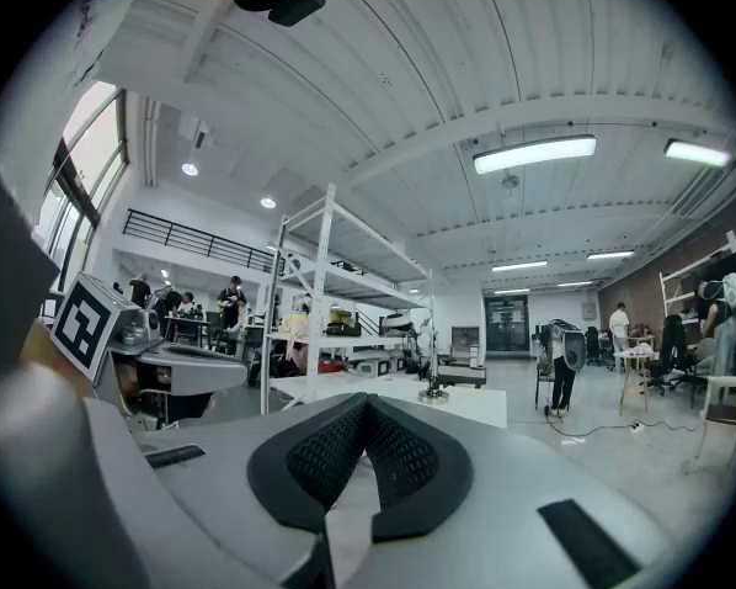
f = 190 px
- deeper of the spot at pixel (344, 131) and the spot at pixel (469, 346): the spot at pixel (469, 346)
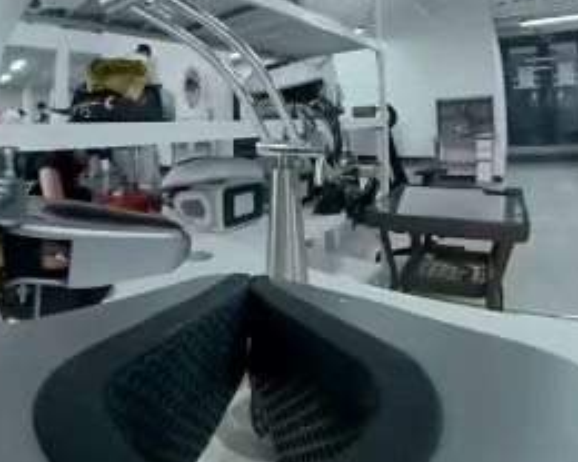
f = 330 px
- deeper of the spot at pixel (116, 85) and the spot at pixel (436, 116): the spot at pixel (436, 116)
